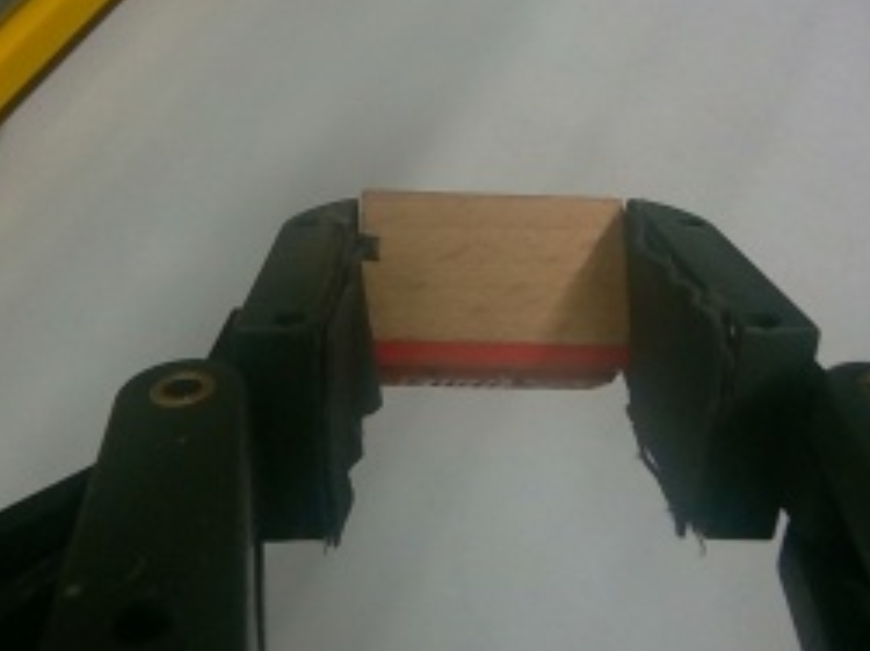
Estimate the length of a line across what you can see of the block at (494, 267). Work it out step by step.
Physical size ≈ 2.7 cm
Endpoints: (494, 196), (494, 384)
Size in the image = 384 - 196 = 188 px
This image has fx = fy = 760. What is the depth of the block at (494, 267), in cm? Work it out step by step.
Depth = focal length × physical size / size in the image = 760 × 2.7 / 188 = 10.9 cm
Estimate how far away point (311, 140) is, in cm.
24.9
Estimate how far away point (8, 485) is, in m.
0.20
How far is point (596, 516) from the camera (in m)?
0.20
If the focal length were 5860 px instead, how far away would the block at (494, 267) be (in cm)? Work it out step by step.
Depth = focal length × physical size / size in the image = 5860 × 2.7 / 188 = 84.2 cm
